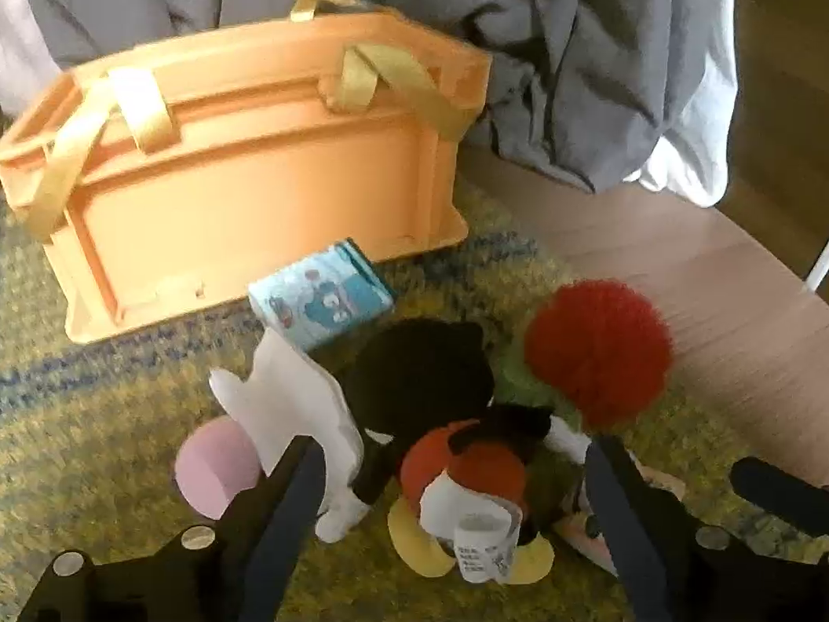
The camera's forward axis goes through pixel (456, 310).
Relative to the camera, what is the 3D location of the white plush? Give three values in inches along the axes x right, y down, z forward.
(-2.9, 1.6, 8.6)
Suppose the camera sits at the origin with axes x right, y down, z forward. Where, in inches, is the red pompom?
(2.6, 0.7, 8.4)
